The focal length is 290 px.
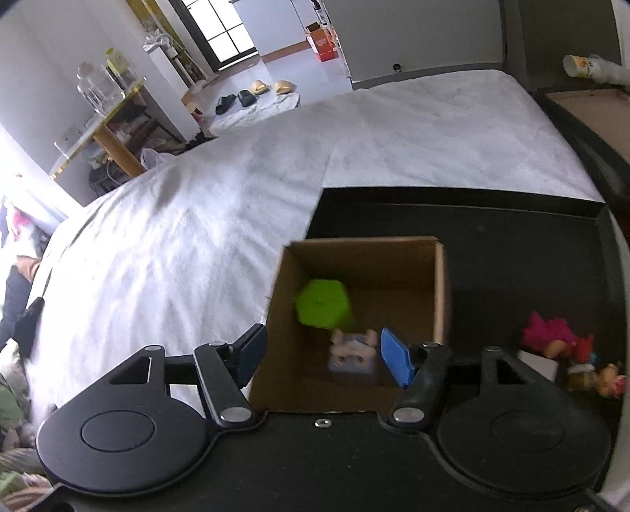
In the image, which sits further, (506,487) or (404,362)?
(404,362)

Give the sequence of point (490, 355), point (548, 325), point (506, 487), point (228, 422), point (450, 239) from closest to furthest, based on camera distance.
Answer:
point (506, 487) < point (228, 422) < point (490, 355) < point (548, 325) < point (450, 239)

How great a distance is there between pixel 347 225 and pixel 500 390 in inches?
11.34

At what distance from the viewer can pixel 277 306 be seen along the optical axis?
0.24 m

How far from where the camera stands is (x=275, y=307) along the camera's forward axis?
24.0 cm

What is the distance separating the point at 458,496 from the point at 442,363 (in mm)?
51

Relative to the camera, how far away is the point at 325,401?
9.72 inches

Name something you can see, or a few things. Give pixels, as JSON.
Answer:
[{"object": "black tray", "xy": [512, 256]}]

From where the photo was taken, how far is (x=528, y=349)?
0.699 ft

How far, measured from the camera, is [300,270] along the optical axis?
277 mm

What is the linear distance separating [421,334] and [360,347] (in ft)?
0.19

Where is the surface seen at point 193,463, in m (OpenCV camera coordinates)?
(-0.024, 0.036, 0.042)

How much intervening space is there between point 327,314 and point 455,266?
0.450 ft

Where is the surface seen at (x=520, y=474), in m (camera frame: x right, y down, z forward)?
(0.036, 0.037, 0.035)

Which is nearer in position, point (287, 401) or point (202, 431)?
point (202, 431)

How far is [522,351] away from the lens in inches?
8.36

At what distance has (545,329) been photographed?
0.21m

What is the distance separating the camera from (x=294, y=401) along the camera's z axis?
0.25 metres
